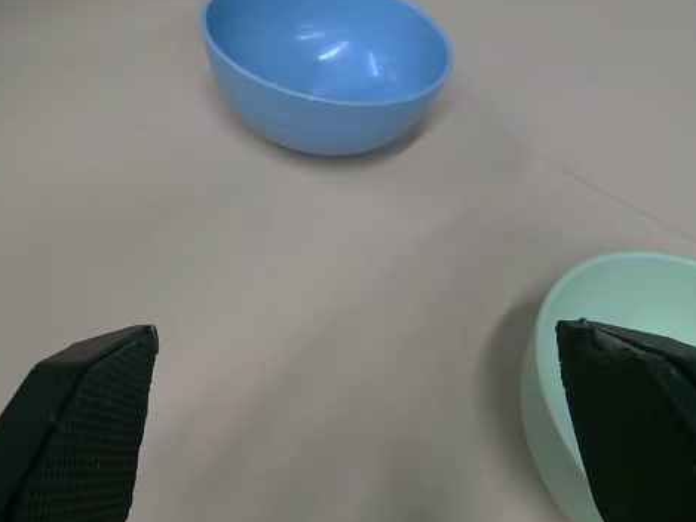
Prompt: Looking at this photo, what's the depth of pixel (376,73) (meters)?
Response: 0.370

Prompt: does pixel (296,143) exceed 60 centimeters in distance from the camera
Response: No.

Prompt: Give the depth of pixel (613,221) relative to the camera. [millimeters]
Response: 342

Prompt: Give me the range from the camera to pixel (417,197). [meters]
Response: 0.319

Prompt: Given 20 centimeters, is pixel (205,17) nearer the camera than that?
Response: No.

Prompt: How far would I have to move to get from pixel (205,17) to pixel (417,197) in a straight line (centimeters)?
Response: 14.4

